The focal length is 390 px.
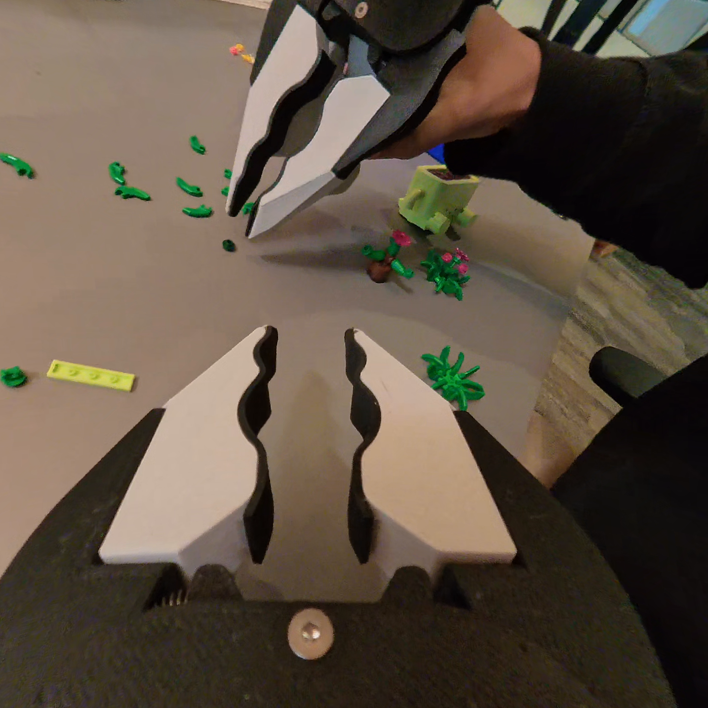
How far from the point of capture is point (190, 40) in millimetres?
378

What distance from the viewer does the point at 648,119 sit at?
0.251m

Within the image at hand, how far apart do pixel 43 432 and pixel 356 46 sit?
0.228m

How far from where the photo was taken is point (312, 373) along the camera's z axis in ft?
0.708

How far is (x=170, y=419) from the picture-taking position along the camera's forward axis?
0.086m

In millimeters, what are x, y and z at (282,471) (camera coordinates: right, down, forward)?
(-35, 56, 174)

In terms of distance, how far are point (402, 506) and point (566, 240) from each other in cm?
54.8

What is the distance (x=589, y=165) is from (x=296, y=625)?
30.7cm

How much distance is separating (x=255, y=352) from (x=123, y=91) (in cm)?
29.8

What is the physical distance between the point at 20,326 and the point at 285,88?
0.167 meters

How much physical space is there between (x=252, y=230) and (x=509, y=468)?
194mm

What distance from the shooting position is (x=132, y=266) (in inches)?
7.87

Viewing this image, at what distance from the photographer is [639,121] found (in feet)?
0.823

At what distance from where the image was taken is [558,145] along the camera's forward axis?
0.845 feet

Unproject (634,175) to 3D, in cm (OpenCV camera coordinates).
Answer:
(17.5, -11.1, 27.0)

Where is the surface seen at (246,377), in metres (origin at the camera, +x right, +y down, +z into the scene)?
(-0.030, 0.007, 0.103)

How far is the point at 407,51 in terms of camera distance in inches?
6.88

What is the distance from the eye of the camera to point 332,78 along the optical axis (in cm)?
20.8
